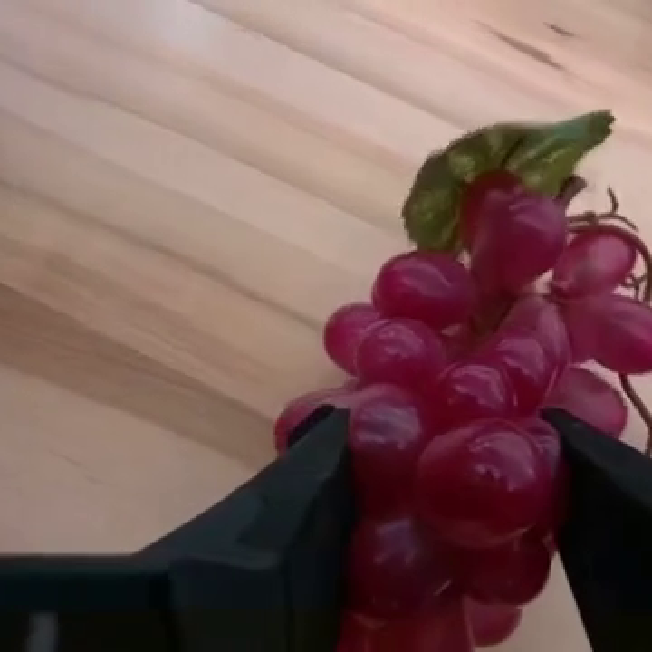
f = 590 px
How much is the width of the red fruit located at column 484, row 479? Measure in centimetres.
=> 2.0
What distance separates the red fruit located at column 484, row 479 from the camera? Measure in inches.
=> 3.3
